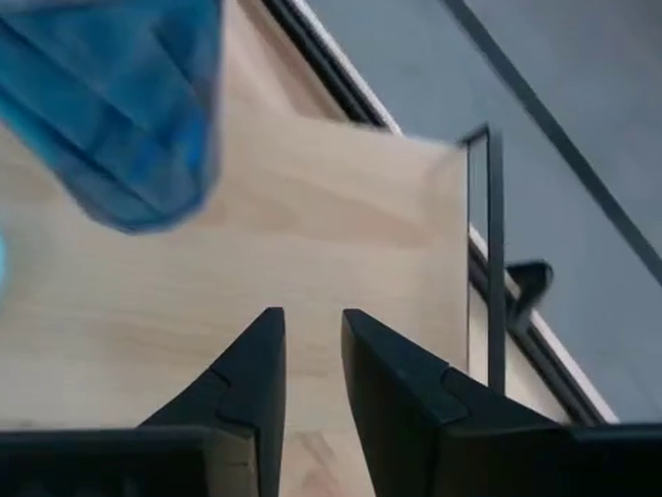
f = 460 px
**Checking: how far is the spot at pixel [605, 352] from my camera right now?**
about 161 cm

**distance from the spot at pixel [605, 352] to the spot at pixel [611, 174]?**
about 63 cm

**Report the depth value at the spot at pixel [521, 104].**
about 170 cm

**Quick one: depth of the spot at pixel [414, 70]?**
about 160 cm

**Is it the spot at pixel [187, 199] or the spot at pixel [57, 137] that's closer to the camera?**
the spot at pixel [57, 137]

**Between the spot at pixel [413, 437] and the spot at pixel [187, 199], how far is it?**
about 13 cm

**Depth-wise, how much farther is the spot at pixel [611, 174] than the spot at pixel [413, 437]?**
about 169 cm

